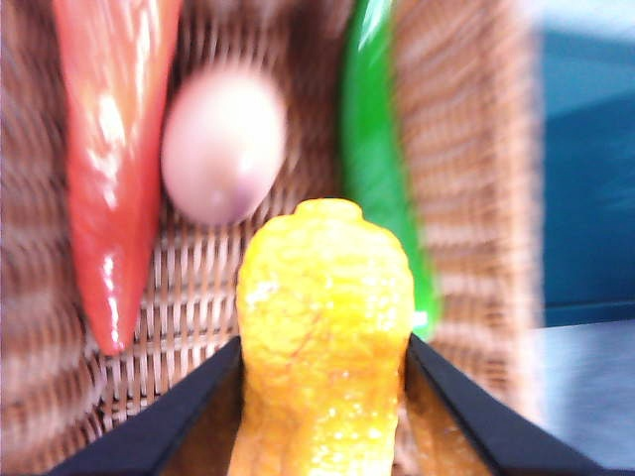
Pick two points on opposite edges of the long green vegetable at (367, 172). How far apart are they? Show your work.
Real size ≈ 2.5 cm
Edges: (343, 177), (403, 167)
Size in pixels = √((403 - 343)² + (177 - 167)²) = 61 px
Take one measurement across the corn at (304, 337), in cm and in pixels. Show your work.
Real size ≈ 3.8 cm
Edges: (240, 334), (407, 343)
Size in pixels = √((407 - 240)² + (343 - 334)²) = 167 px
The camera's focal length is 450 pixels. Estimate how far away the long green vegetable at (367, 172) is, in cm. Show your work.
Depth = focal length · real size / size in pixels = 450 · 2.5 / 61 = 18.4 cm
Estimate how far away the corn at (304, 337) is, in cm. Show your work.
Depth = focal length · real size / size in pixels = 450 · 3.8 / 167 = 10.2 cm
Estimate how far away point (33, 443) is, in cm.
14.7
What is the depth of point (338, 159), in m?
0.195
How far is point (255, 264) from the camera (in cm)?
9.9
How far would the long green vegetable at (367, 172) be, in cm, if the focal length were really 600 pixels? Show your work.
Depth = focal length · real size / size in pixels = 600 · 2.5 / 61 = 24.6 cm
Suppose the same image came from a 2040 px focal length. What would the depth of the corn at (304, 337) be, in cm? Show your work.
Depth = focal length · real size / size in pixels = 2040 · 3.8 / 167 = 46.4 cm
